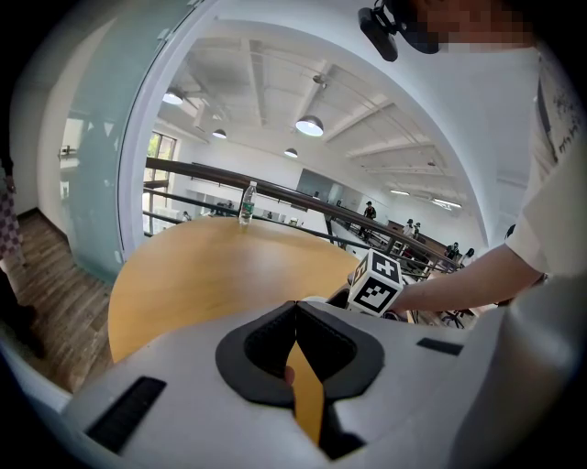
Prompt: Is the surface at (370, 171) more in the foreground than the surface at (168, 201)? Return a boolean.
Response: False

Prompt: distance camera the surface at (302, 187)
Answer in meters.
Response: 6.04 m.

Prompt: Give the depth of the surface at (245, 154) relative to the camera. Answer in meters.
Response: 5.51 m.

